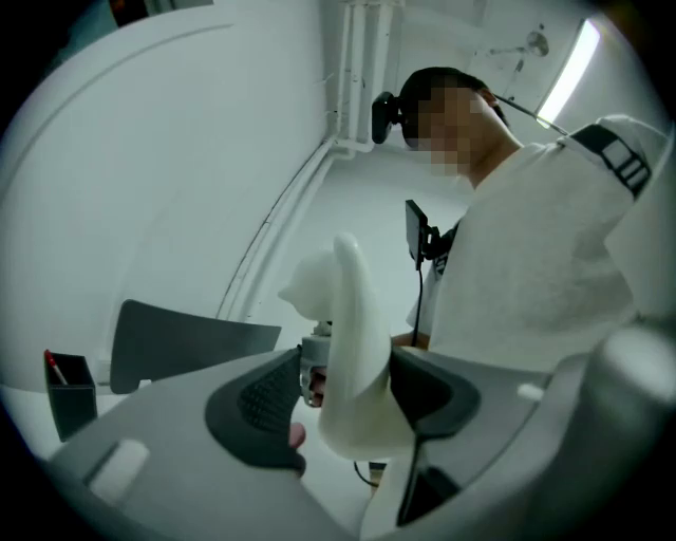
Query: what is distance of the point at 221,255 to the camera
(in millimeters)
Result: 679
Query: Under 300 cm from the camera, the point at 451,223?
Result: yes
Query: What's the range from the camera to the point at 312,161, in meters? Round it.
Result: 1.18
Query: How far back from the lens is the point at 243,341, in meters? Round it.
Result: 0.58
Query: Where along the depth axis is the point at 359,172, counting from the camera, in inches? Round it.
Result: 64
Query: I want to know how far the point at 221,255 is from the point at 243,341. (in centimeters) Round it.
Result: 43
